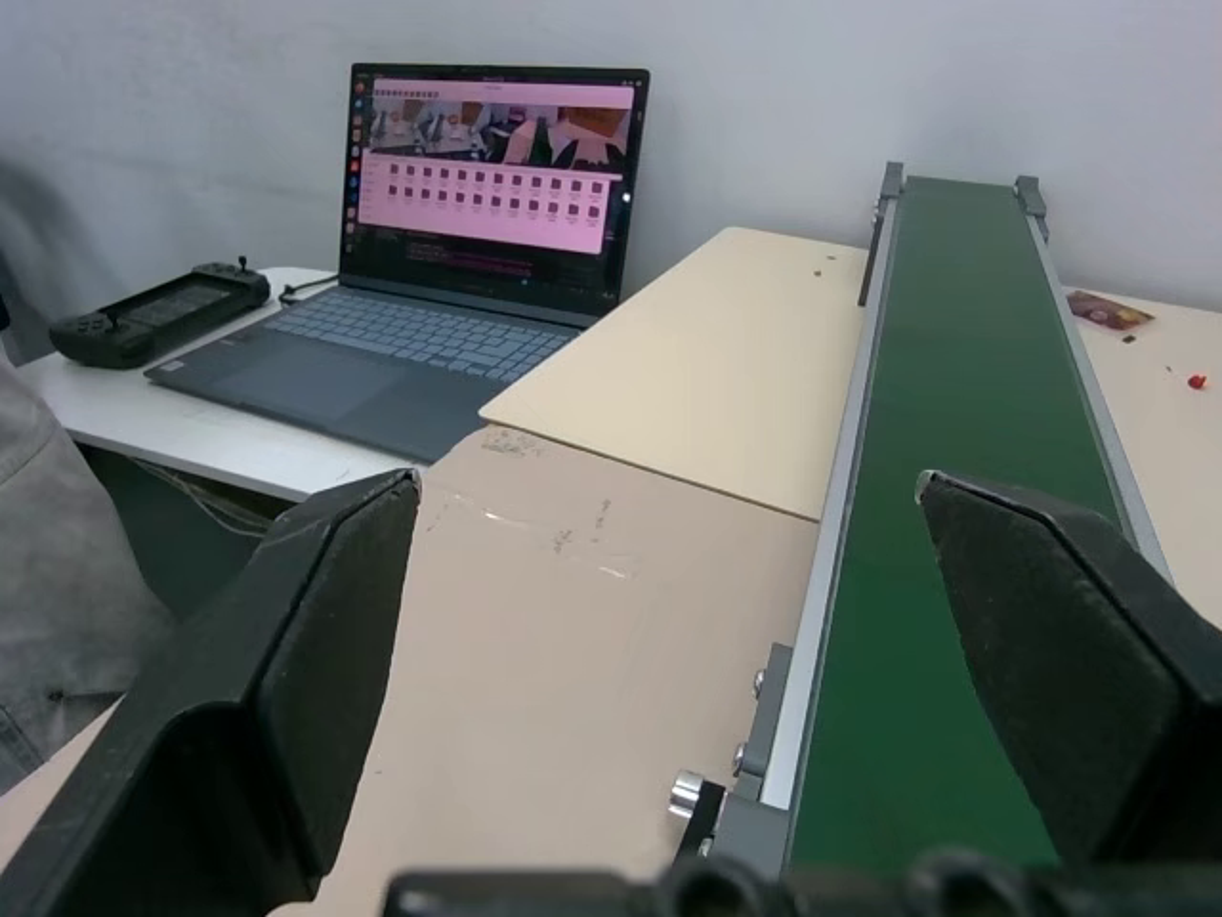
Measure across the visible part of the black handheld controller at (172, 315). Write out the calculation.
Real size ≈ 19.6 cm
Endpoints: (67, 357), (264, 279)
Size in the image = sqrt((264 - 67)^2 + (357 - 279)^2) = 212 px
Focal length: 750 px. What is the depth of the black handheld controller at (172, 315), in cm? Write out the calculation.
Depth = focal length * real size / size in the image = 750 * 19.6 / 212 = 69.3 cm
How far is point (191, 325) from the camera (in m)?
0.721
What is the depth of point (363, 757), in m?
0.080
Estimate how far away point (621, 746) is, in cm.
22.6
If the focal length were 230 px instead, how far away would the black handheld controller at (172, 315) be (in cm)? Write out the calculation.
Depth = focal length * real size / size in the image = 230 * 19.6 / 212 = 21.3 cm
